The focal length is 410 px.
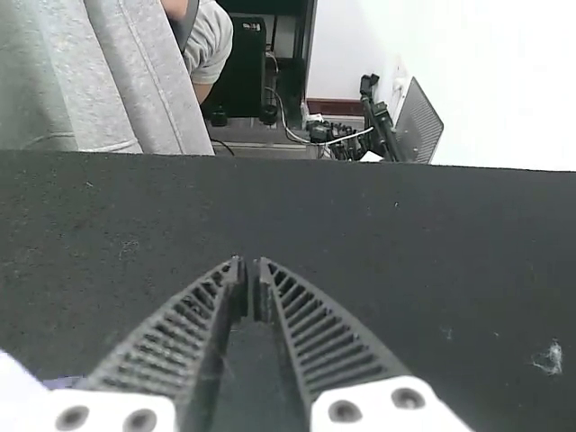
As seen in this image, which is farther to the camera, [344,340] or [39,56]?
[39,56]

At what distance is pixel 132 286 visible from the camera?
0.255m

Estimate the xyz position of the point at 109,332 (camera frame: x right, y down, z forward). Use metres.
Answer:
(-0.099, 0.069, 0.234)

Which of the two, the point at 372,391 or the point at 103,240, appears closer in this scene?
the point at 372,391

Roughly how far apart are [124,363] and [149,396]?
1.6cm

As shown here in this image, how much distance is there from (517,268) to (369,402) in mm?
239

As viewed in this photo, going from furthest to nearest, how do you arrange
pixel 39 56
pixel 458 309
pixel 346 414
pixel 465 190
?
pixel 39 56 → pixel 465 190 → pixel 458 309 → pixel 346 414

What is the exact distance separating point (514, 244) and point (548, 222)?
0.039m

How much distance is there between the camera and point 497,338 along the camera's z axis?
23.7 centimetres

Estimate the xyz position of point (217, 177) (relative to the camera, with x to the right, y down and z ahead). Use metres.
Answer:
(-0.052, -0.027, 0.326)

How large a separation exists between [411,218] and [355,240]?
4.9cm

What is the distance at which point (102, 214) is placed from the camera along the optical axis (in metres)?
0.296

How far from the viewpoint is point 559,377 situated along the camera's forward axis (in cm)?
22.2

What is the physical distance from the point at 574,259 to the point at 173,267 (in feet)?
0.884

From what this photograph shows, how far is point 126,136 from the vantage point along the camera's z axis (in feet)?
1.491

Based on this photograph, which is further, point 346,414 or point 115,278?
point 115,278

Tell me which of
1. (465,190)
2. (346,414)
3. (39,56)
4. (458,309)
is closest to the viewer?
(346,414)

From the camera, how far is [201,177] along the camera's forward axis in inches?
12.81

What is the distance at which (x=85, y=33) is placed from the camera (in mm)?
422

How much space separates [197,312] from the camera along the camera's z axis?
4.16 inches

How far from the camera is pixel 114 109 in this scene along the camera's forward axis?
446mm

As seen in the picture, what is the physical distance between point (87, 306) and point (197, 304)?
16.8cm

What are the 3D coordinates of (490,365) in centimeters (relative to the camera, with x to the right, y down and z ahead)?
(11.4, 8.5, 22.5)
